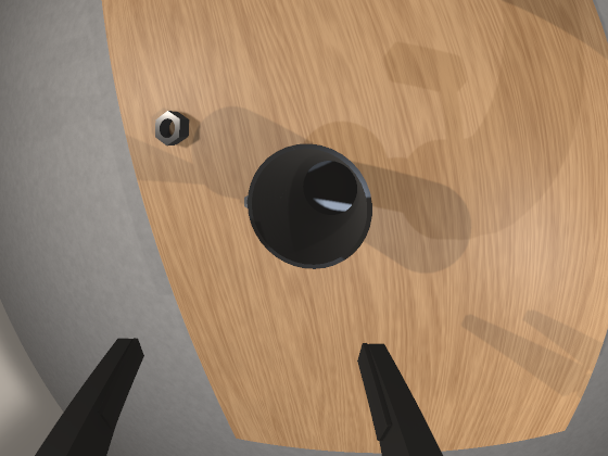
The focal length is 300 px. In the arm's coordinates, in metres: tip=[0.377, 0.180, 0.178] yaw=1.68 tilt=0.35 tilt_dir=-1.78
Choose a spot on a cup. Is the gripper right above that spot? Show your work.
Cup: at (309, 206)
Where the gripper would land: (326, 230)
Offset right in the image ≈ -0.016 m
Offset up in the image ≈ 0.023 m
Image right, in the arm's axes = (cos(yaw), sin(yaw)) = (cos(1.68), sin(1.68)) = (-0.109, 0.994)
Image up, in the arm's axes = (-sin(yaw), cos(yaw)) = (-0.994, -0.109)
Move = offset right × image right + offset up × image up = -0.016 × (-0.109, 0.994) + 0.023 × (-0.994, -0.109) = (-0.021, -0.018) m
Target = tip + move = (0.377, 0.180) + (-0.021, -0.018) = (0.356, 0.162) m
Length of the move = √((-0.021)² + (-0.018)²) = 0.028 m
Lined up (within 0.02 m)? 0.028 ≥ 0.02, so no
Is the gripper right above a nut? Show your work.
Nut: at (165, 128)
Where the gripper would land: (326, 230)
Offset right in the image ≈ -0.171 m
Offset up in the image ≈ 0.099 m
Image right, in the arm's axes = (cos(yaw), sin(yaw)) = (cos(1.68), sin(1.68)) = (-0.109, 0.994)
Image up, in the arm's axes = (-sin(yaw), cos(yaw)) = (-0.994, -0.109)
Move = offset right × image right + offset up × image up = -0.171 × (-0.109, 0.994) + 0.099 × (-0.994, -0.109) = (-0.080, -0.181) m
Target = tip + move = (0.377, 0.180) + (-0.080, -0.181) = (0.297, -0.001) m
Length of the move = √((-0.080)² + (-0.181)²) = 0.198 m
Lined up (within 0.02 m)? 0.198 ≥ 0.02, so no
